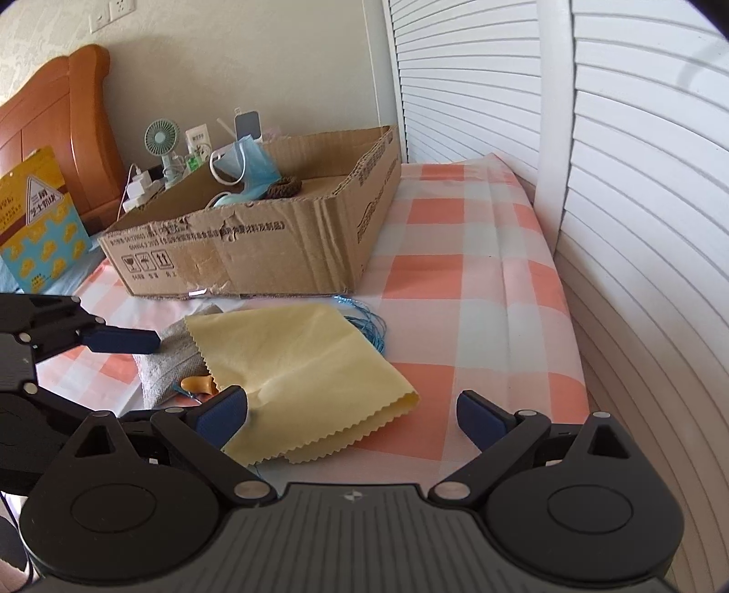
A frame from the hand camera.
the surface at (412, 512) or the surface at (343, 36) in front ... the surface at (412, 512)
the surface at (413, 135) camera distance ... 33.0 inches
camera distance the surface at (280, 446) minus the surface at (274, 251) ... -3.1 inches
